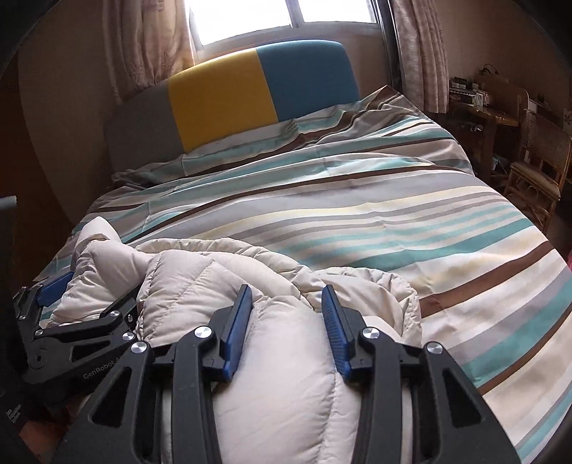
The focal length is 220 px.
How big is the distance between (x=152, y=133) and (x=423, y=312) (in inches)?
38.33

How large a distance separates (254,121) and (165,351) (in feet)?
2.717

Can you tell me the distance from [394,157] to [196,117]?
697 millimetres

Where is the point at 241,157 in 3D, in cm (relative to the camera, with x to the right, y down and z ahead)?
(-15.4, -28.2, 71.1)

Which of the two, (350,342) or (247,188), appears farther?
(247,188)

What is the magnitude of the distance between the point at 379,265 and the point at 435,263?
57mm

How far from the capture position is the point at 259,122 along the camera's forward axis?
0.742m

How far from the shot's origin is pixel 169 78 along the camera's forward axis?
24.62 inches

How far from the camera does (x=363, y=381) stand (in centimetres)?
6.6

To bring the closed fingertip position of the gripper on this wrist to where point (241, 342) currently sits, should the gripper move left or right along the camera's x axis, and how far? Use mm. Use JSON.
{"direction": "left", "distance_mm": 21}

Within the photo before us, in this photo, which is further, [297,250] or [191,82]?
[191,82]

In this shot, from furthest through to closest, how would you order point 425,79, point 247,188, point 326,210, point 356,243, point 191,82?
point 425,79 > point 191,82 > point 247,188 > point 326,210 > point 356,243

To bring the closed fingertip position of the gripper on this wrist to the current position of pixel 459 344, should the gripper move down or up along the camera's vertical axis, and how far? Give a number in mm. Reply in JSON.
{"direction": "down", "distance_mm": 41}

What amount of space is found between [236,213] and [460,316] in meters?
0.271

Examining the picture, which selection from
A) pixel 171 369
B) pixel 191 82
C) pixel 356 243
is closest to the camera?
pixel 171 369

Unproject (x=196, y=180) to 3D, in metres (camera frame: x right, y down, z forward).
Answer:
(-0.289, -0.191, 0.649)

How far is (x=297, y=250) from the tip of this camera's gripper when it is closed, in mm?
95

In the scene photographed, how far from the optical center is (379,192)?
0.864 ft

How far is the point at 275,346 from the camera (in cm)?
8.7

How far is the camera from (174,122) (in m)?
0.686

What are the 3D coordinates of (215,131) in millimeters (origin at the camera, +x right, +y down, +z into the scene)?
(-267, -407, 731)

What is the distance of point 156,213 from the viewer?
1.455ft

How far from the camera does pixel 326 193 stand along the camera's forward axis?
280 mm

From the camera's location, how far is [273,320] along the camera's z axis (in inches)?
4.01

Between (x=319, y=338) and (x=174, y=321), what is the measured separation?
7.1 centimetres

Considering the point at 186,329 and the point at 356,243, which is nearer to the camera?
the point at 186,329

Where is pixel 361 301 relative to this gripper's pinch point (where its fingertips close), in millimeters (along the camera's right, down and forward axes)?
(45, 2, -3)
